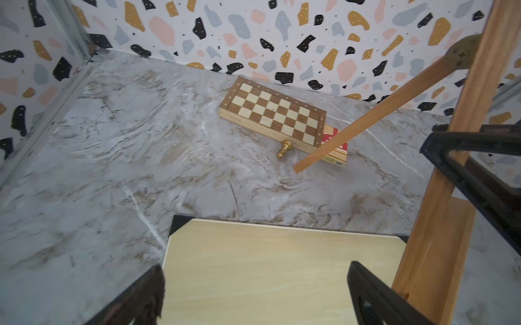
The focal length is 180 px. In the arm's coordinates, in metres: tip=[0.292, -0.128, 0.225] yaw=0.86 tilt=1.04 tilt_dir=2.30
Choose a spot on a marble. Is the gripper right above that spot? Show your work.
Marble: at (142, 157)
Going straight down, the gripper lands at: (226, 284)
Gap right in the picture ≈ -0.173 m
Gap up in the picture ≈ 0.189 m
Picture right, in the arm's axes = (cos(yaw), sin(yaw)) = (cos(0.86), sin(0.86)) = (0.652, 0.758)
Picture up, in the arm's axes = (-sin(yaw), cos(yaw)) = (-0.758, 0.652)
Move = gap right * picture right + gap up * picture up = -0.173 * (0.652, 0.758) + 0.189 * (-0.758, 0.652) = (-0.256, -0.008) m
Target = tip + move = (0.292, -0.128) + (-0.256, -0.008) = (0.036, -0.136) m
Distance to move = sqrt((-0.256)^2 + (-0.008)^2) = 0.256 m
Lined up (within 0.02 m)? 0.256 >= 0.02, so no
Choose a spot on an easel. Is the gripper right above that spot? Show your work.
Easel: at (418, 272)
Going straight down, the gripper lands at: (226, 284)
Gap right in the picture ≈ 0.143 m
Gap up in the picture ≈ 0.004 m
Picture right, in the arm's axes = (cos(yaw), sin(yaw)) = (cos(0.86), sin(0.86)) = (0.652, 0.758)
Picture up, in the arm's axes = (-sin(yaw), cos(yaw)) = (-0.758, 0.652)
Move = gap right * picture right + gap up * picture up = 0.143 * (0.652, 0.758) + 0.004 * (-0.758, 0.652) = (0.090, 0.111) m
Target = tip + move = (0.292, -0.128) + (0.090, 0.111) = (0.382, -0.017) m
Distance to move = sqrt(0.090^2 + 0.111^2) = 0.143 m
Lined up (within 0.02 m)? 0.143 >= 0.02, so no
